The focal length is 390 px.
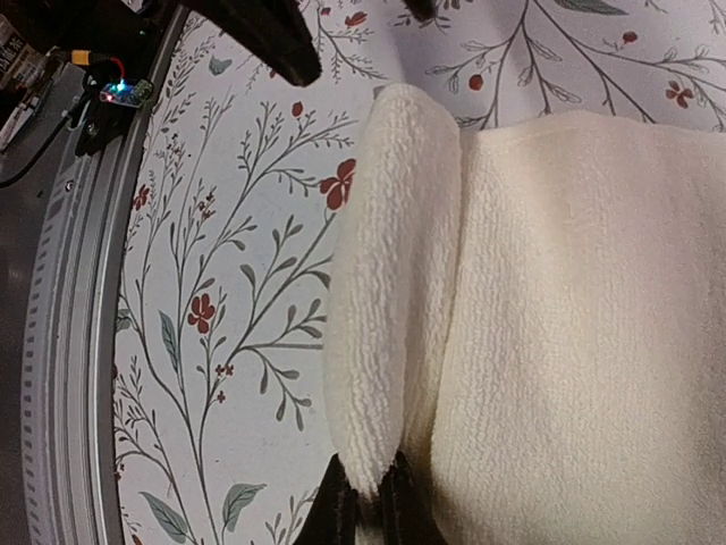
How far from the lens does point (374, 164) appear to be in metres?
0.092

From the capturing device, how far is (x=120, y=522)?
138mm

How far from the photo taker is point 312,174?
0.146 m

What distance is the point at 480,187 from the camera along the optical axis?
0.099 meters

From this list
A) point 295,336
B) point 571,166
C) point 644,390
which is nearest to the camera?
point 644,390

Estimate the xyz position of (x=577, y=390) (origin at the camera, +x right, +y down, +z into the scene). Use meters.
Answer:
(0.045, 0.026, 0.071)

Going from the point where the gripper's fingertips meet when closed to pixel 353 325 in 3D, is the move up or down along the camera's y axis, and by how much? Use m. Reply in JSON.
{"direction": "up", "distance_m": 0.040}

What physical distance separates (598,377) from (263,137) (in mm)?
157

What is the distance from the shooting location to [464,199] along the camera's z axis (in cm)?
10.0

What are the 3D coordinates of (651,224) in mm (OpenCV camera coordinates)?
(68, -11, 74)

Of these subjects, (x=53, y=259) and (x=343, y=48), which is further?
(x=53, y=259)

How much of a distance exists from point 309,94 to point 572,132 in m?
0.116

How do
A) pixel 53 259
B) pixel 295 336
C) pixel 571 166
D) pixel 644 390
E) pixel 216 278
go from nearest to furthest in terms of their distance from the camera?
pixel 644 390 → pixel 571 166 → pixel 295 336 → pixel 216 278 → pixel 53 259

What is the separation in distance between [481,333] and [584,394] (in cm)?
2.8

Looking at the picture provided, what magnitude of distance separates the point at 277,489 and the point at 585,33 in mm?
209

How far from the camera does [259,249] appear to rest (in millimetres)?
145

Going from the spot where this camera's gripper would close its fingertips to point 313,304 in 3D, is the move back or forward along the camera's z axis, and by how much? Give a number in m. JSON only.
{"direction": "forward", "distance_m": 0.037}

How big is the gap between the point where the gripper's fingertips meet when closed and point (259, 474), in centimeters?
5.0

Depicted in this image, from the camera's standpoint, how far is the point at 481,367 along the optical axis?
0.272 ft

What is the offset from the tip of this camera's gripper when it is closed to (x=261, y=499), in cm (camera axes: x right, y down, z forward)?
(-3.8, 2.8, 2.3)

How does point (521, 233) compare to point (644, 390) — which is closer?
point (644, 390)

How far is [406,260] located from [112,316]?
6.60 inches

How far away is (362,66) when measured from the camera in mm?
154

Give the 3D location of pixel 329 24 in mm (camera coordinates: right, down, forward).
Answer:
(-18, -127, 173)

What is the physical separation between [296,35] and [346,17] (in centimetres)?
10.2

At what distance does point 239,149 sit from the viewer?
16.8 centimetres

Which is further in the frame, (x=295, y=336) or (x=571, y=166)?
(x=295, y=336)
